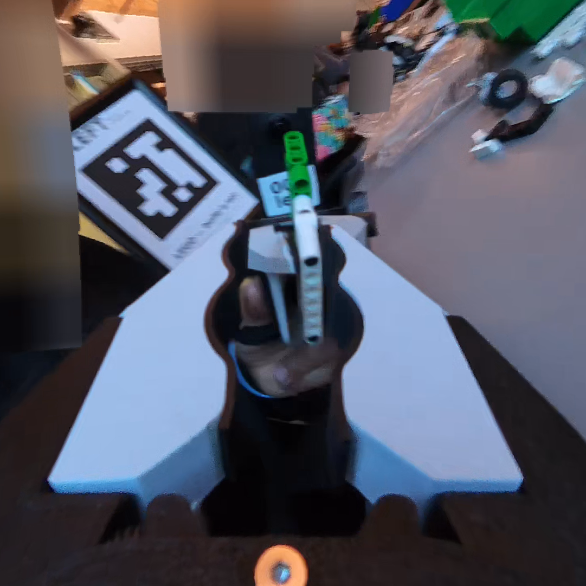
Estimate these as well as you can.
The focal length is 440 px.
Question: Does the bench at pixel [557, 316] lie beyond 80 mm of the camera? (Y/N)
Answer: Y

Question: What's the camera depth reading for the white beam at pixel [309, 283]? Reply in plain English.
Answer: Looks like 157 mm.

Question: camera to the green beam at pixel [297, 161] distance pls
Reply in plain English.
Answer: About 168 mm.

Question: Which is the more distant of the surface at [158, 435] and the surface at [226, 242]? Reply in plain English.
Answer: The surface at [226, 242], it's more distant.

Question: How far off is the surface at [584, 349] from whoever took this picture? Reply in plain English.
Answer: Looks like 168 mm.

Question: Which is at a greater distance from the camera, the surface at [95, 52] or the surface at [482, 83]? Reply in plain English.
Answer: The surface at [95, 52] is more distant.

